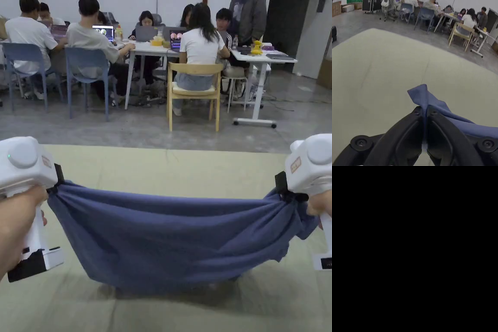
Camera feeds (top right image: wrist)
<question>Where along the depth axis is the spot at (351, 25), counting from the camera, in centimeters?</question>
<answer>218.9 cm</answer>
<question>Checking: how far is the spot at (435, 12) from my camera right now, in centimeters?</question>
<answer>193.0 cm</answer>
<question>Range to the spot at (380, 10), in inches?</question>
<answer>151.5 in</answer>
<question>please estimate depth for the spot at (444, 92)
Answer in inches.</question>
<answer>20.5 in</answer>
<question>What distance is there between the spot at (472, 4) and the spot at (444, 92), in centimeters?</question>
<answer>558.6 cm</answer>
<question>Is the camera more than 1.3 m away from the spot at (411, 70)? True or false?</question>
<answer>False</answer>
